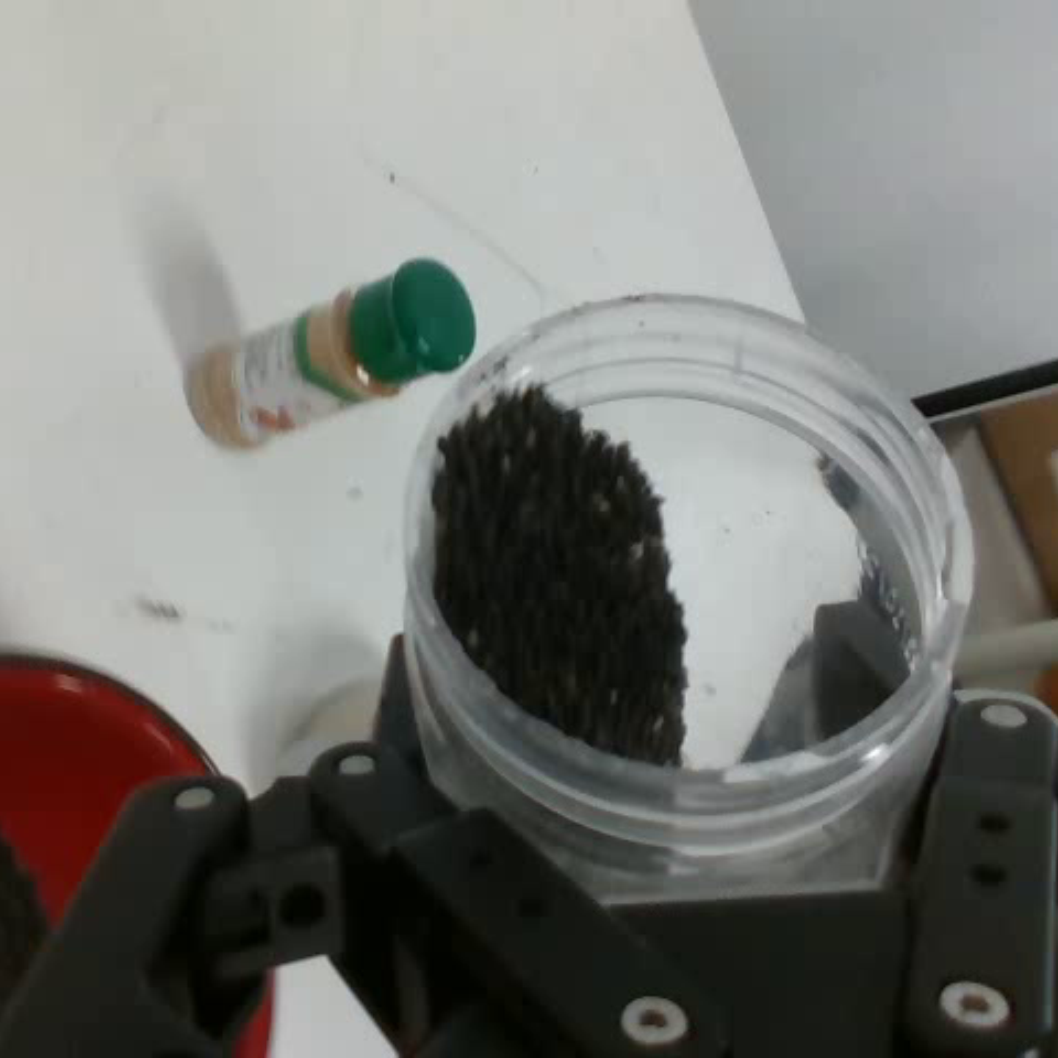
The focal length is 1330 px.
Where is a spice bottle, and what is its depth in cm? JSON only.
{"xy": [400, 329], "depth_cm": 39.6}
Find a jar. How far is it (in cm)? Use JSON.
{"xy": [737, 424], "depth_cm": 18.4}
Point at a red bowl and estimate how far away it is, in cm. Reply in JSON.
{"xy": [42, 743], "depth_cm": 34.0}
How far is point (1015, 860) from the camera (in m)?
0.114
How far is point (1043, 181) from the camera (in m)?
1.067
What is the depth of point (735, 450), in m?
0.184
